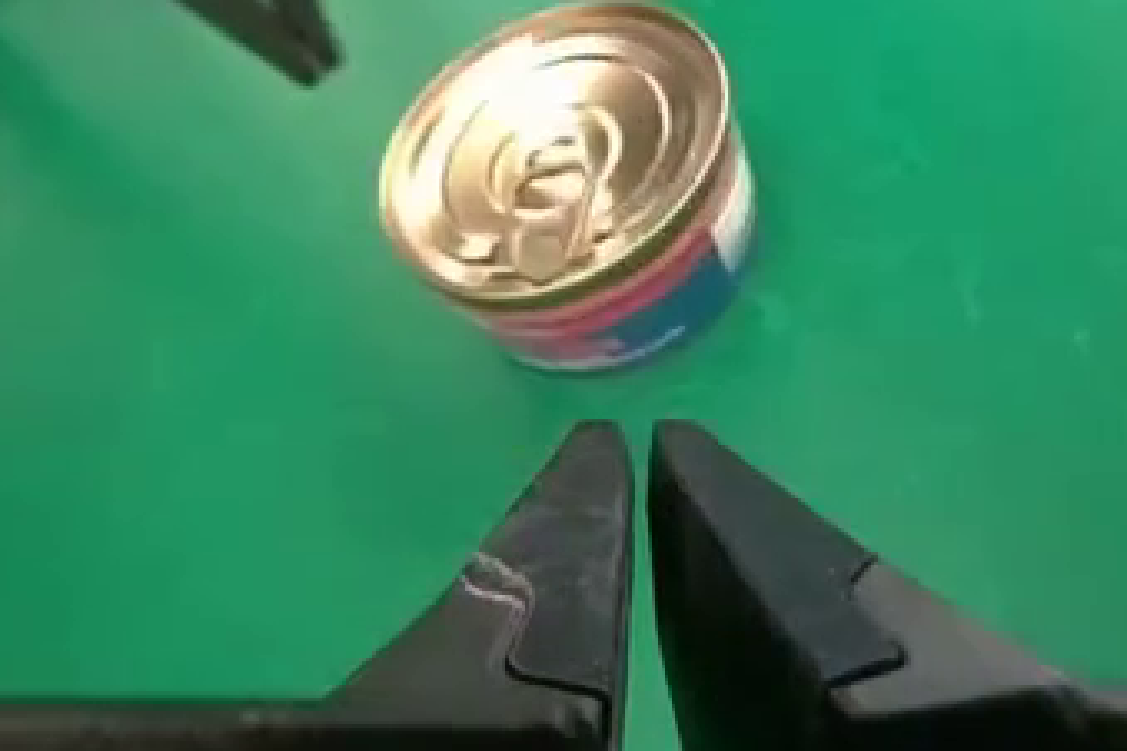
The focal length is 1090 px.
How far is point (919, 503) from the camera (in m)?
0.213
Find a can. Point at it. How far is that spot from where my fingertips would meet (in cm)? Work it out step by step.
Where the fingertips would meet: pixel (655, 476), depth ≈ 10.9 cm
Can: pixel (570, 211), depth ≈ 23.4 cm
Ahead = object depth − fingertip depth = 23.4 − 10.9 = 12.5 cm
Right of the fingertips ≈ -0.6 cm
Down from the fingertips ≈ -3.6 cm
Distance = √(ahead² + right² + down²) = √(12.5² + (-0.6)² + (-3.6)²) = 13.0 cm
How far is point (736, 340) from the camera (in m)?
0.250
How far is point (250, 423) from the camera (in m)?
0.296
